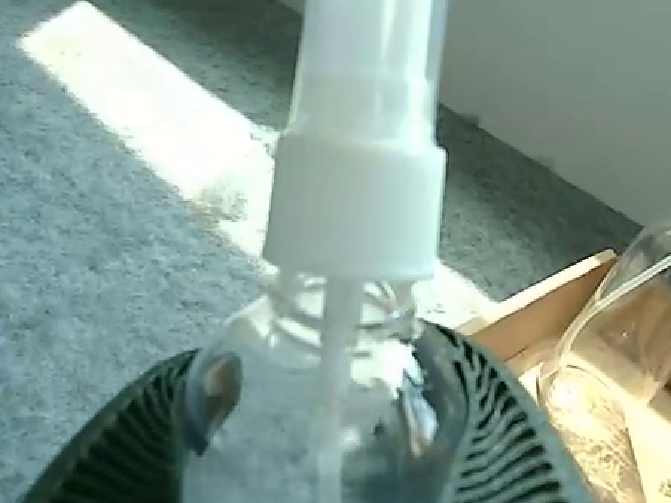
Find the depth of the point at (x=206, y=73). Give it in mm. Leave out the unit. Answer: 432
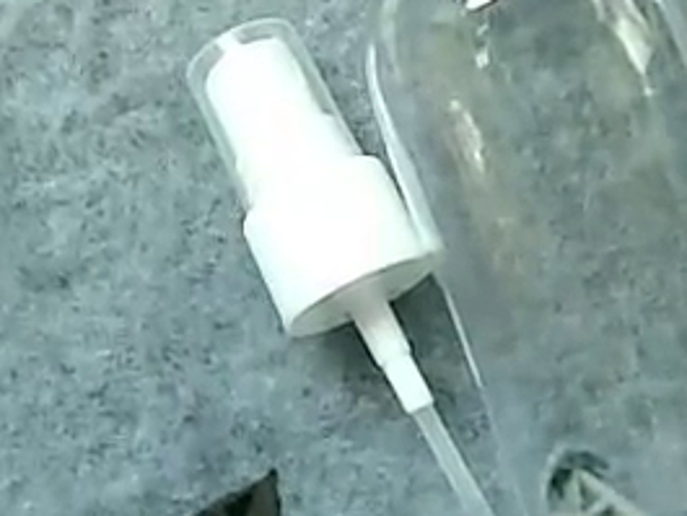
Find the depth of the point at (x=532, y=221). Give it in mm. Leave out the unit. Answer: 169
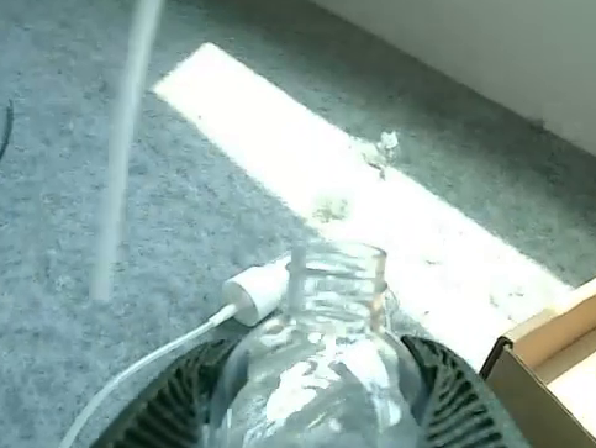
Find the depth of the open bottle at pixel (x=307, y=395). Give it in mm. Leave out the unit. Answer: 99
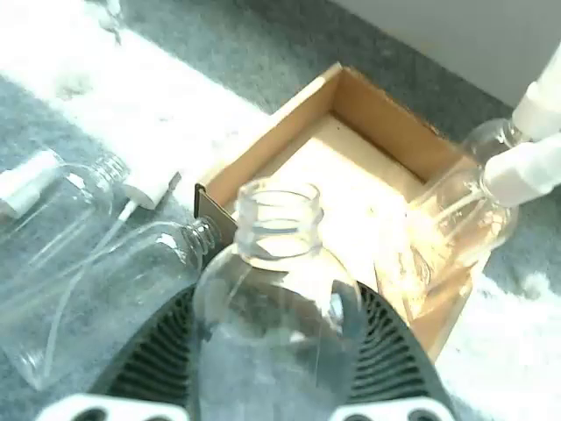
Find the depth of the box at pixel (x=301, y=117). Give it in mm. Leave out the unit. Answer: 278
